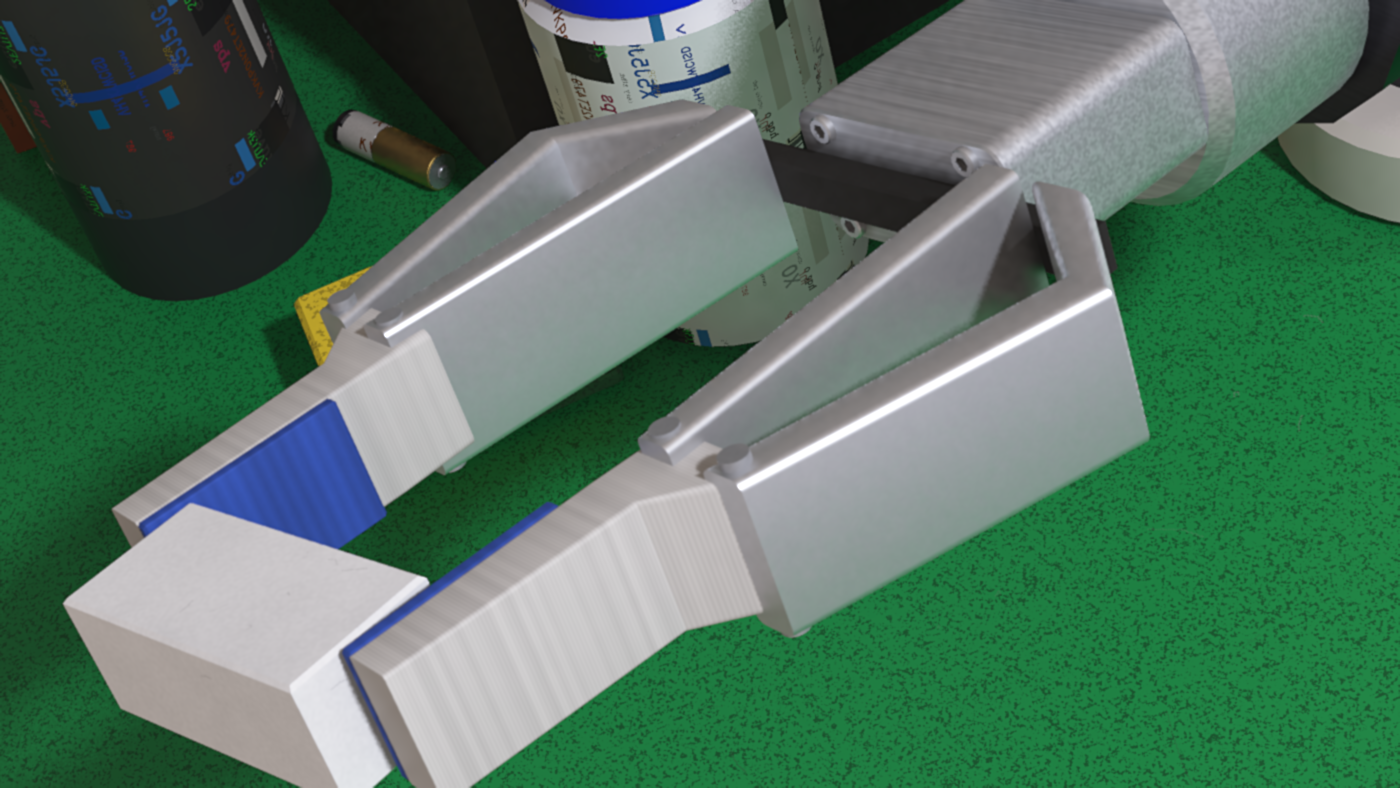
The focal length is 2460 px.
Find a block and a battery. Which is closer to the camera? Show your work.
Block: pixel (245, 643), depth ≈ 32.5 cm
Battery: pixel (394, 149), depth ≈ 86.9 cm
Compare the depths: 32.5 < 86.9
Answer: block
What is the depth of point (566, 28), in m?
0.70
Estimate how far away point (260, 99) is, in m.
0.83
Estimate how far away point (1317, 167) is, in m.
0.77
